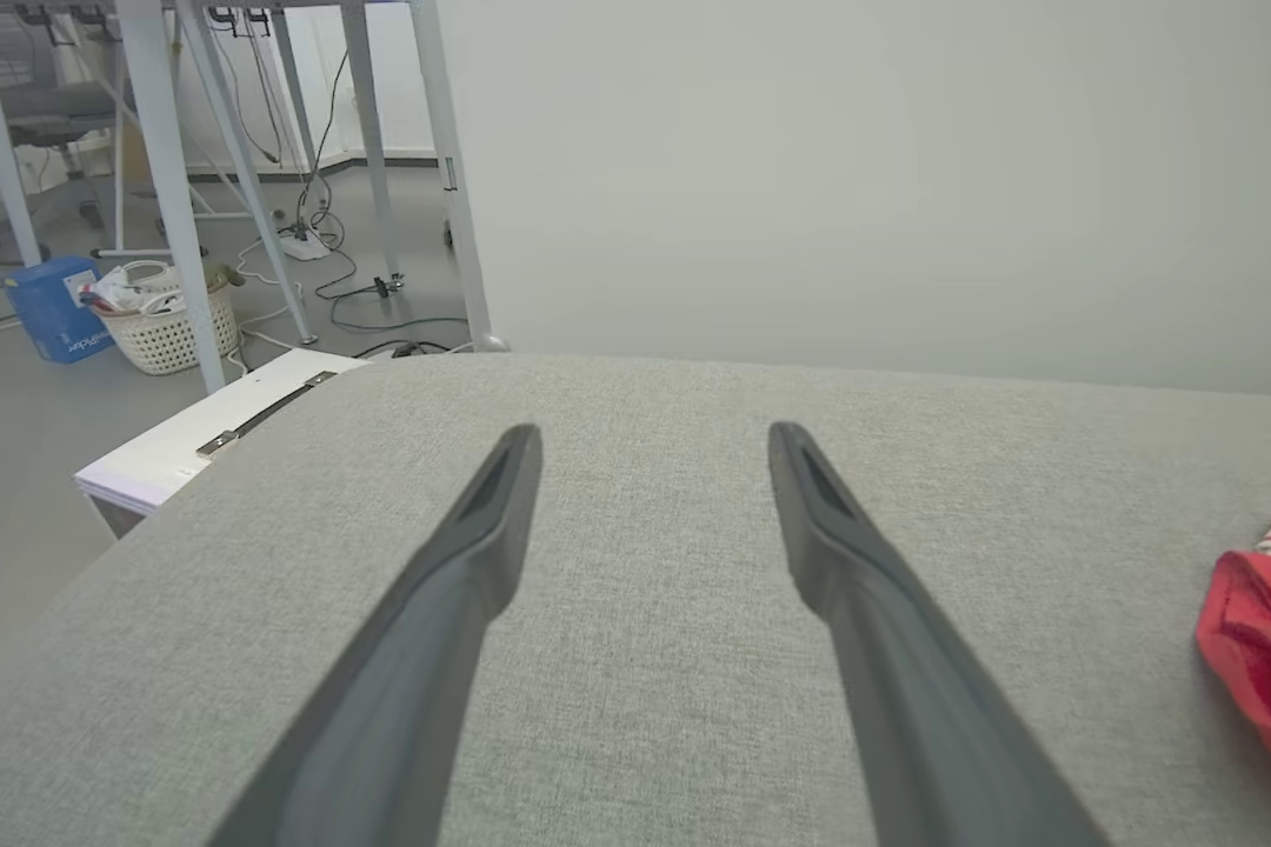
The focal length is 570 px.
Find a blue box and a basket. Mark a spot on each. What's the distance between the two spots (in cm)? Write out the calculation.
Blue box: at (68, 333), depth ≈ 117.0 cm
Basket: at (152, 337), depth ≈ 109.8 cm
Gap in the image plane ≈ 25.3 cm
Depth gap = 117.0 - 109.8 = 7.2 cm
Distance = √(gap in the image plane² + depth gap²) = √(25.3² + 7.2²) = 26.3 cm
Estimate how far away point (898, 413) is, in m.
0.34
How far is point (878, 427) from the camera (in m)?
0.33
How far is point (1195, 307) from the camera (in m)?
0.52
